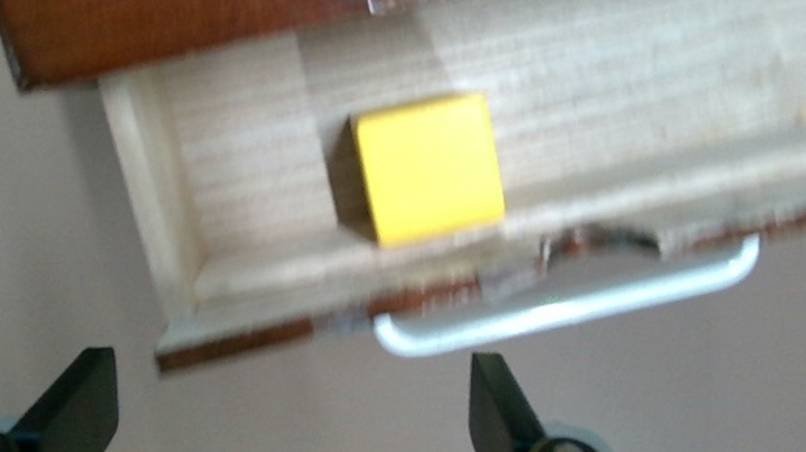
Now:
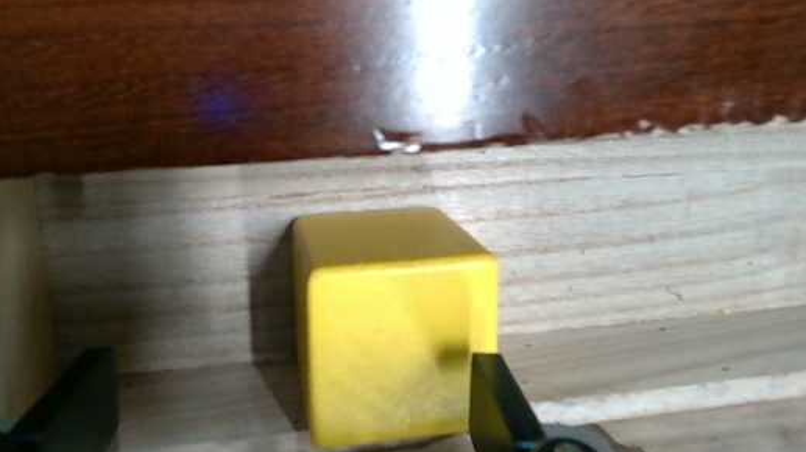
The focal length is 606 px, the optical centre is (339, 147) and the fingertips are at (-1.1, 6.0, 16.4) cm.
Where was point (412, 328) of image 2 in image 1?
[432, 155]
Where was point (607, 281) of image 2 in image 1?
[600, 126]
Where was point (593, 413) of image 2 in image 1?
[587, 209]
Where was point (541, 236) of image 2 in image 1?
[538, 96]
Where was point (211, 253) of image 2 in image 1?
[296, 147]
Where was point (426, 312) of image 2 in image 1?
[440, 143]
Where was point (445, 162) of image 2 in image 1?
[452, 54]
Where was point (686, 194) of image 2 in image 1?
[651, 47]
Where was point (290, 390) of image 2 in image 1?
[365, 230]
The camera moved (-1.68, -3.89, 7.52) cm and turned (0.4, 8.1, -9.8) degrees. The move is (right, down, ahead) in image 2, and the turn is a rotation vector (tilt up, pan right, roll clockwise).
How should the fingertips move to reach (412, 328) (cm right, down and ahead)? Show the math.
In image 1: (432, 155)
Lens distortion: small
With the camera's turn undone = (432, 155) rotated by (-0.4, -8.1, 9.8) degrees = (343, 167)
Parallax in y = 167 − 328 = -161 px
Pixels from centre = 167 − 147 = 20 px
Depth = (focal length × move down − pixels from centre × move ahead) ÷ parallax = (606 × (-3.89) − 20 × 7.52) ÷ (-161) = (-2357.34 − 150.4) ÷ (-161) = -2507.74 ÷ (-161) = 15.6 cm
Right of the camera = (x − centre x) × depth ÷ focal length = (412 − 339) × 15.6 ÷ 606 = 1.9 cm
Down from the camera = (y − centre y) × depth ÷ focal length = (328 − 147) × 15.6 ÷ 606 = 4.7 cm
From the fingertips = (right, down, depth) − fingertips = (1.9, 4.7, 15.6) − (-1.1, 6.0, 16.4) = (3.0, -1.3, -0.8) cm
Is that point where the fingertips would close? maybe
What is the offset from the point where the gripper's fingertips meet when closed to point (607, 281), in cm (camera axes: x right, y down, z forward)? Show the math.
In image 1: (600, 126)
Lens distortion: small
With the camera's turn undone = (600, 126) rotated by (-0.4, -8.1, 9.8) degrees = (503, 167)
Parallax in y = 167 − 281 = -114 px
Pixels from centre = 167 − 147 = 20 px
Depth = (focal length × move down − pixels from centre × move ahead) ÷ parallax = (606 × (-3.89) − 20 × 7.52) ÷ (-114) = (-2357.34 − 150.4) ÷ (-114) = -2507.74 ÷ (-114) = 22.0 cm
Right of the camera = (x − centre x) × depth ÷ focal length = (607 − 339) × 22.0 ÷ 606 = 9.7 cm
Down from the camera = (y − centre y) × depth ÷ focal length = (281 − 147) × 22.0 ÷ 606 = 4.9 cm
From the fingertips = (right, down, depth) − fingertips = (9.7, 4.9, 22.0) − (-1.1, 6.0, 16.4) = (10.8, -1.1, 5.6) cm
Is that point where the fingertips would close? no
